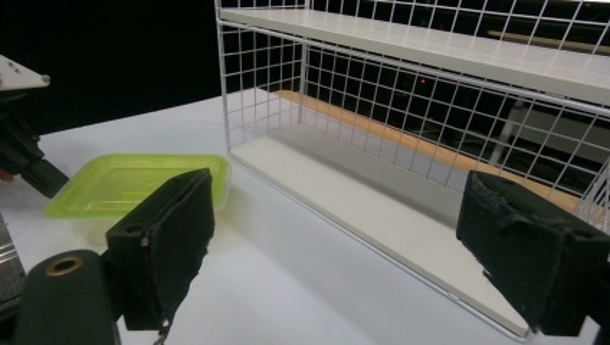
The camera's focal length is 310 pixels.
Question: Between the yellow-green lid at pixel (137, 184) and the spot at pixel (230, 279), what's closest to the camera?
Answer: The spot at pixel (230, 279).

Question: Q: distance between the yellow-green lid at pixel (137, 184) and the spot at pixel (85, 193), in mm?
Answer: Approximately 55 millimeters.

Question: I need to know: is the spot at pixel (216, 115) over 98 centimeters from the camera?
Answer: No.

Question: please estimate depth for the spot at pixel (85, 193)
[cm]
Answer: Approximately 30.6 centimeters.

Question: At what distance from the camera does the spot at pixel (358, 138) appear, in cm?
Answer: Approximately 52.1 centimeters.

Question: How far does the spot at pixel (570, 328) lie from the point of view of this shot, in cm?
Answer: Approximately 6.4 centimeters.

